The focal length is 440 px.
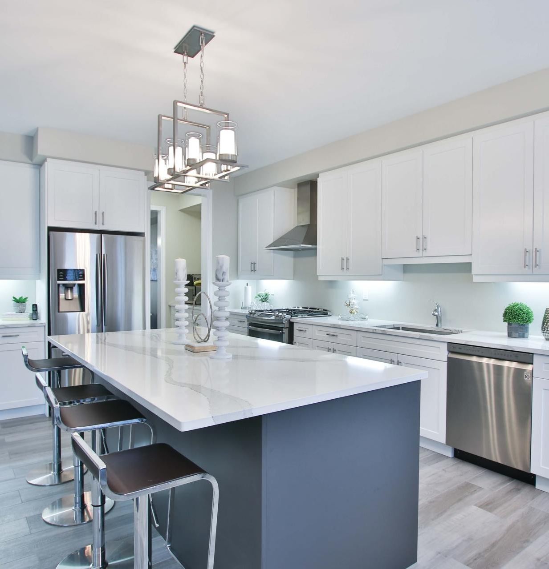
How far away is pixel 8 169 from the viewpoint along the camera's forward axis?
13.7ft

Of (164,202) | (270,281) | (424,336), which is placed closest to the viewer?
(424,336)

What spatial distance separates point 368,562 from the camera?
1784 millimetres

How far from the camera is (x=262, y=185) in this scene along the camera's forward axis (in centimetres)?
532

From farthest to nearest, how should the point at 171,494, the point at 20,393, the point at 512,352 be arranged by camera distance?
the point at 20,393
the point at 512,352
the point at 171,494

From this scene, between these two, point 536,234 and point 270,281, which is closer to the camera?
point 536,234

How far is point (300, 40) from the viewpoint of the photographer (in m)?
2.47

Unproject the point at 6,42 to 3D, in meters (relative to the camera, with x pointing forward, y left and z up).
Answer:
(2.53, 1.55, 1.40)

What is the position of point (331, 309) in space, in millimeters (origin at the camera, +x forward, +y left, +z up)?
(4961, -641, -280)

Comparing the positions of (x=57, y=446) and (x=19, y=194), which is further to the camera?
(x=19, y=194)

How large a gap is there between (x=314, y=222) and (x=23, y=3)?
131 inches

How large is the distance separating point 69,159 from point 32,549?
3.29m

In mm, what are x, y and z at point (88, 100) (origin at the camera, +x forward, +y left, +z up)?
(3359, 1429, 1414)

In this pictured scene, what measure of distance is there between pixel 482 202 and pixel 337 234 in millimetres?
1503

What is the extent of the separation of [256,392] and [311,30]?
1.97m

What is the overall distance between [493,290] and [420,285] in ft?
2.19

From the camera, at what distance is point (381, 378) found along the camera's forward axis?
5.74ft

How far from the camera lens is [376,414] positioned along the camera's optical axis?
70.7 inches

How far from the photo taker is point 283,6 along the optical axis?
2.15 meters

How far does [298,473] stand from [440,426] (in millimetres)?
2030

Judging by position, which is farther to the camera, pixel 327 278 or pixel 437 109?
pixel 327 278

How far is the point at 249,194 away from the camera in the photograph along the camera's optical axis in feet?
18.4

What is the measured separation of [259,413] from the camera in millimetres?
1350
